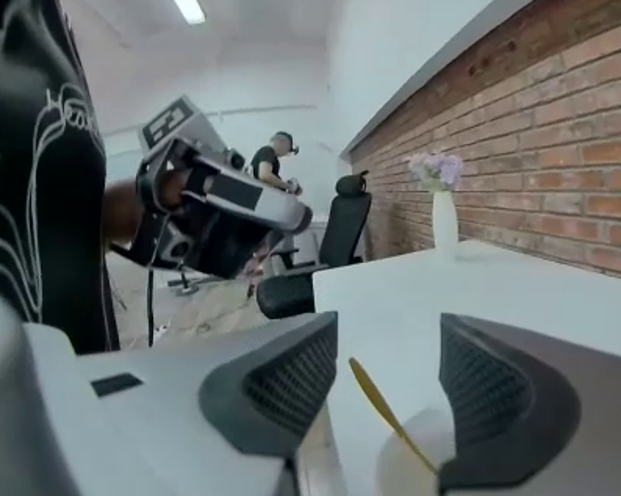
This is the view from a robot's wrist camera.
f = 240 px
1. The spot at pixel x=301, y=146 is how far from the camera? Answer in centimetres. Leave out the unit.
278.2
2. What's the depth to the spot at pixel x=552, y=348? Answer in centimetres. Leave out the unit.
5.4
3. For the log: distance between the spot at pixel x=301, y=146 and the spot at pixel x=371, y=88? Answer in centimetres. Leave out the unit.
170.8
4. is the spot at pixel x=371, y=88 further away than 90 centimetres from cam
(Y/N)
Y
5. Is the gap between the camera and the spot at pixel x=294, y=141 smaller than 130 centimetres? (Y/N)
N
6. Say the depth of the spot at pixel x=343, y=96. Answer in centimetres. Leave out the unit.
193.7
